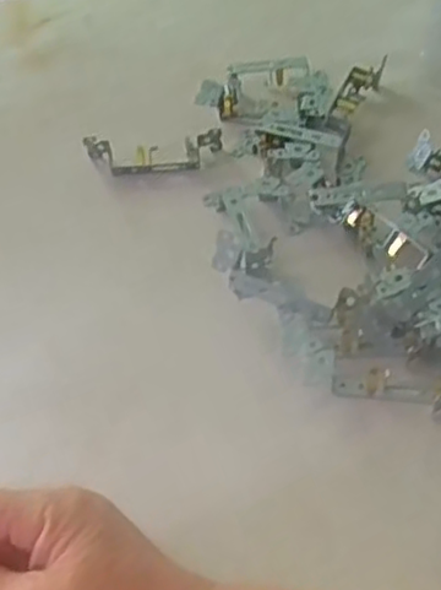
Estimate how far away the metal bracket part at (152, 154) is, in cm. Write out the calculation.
Edge pixels: (88, 156), (223, 147)
Actual span ≈ 10.5 cm
Apparent span = √((223 − 88)² + (156 − 147)²) = 135 px
Focal length ≈ 800 px
Depth = focal length × actual span / apparent span = 800 × 10.5 / 135 = 62.2 cm
